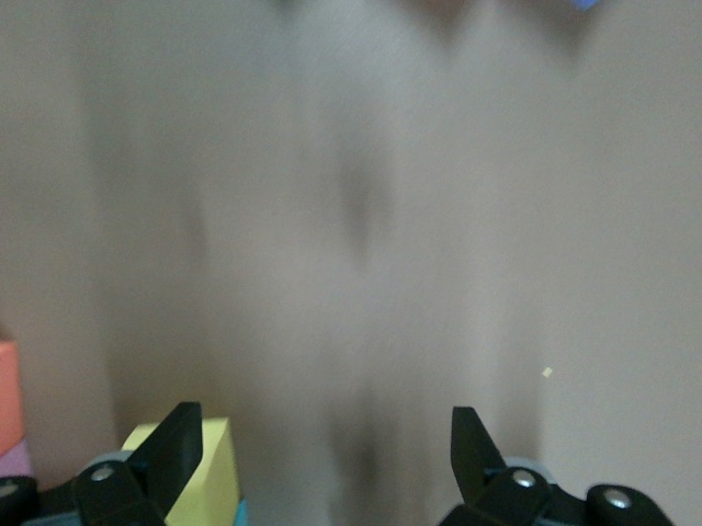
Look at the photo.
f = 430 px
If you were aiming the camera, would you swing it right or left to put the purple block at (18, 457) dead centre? left
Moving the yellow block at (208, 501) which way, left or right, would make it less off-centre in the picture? right
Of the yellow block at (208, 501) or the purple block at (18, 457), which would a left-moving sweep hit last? the purple block
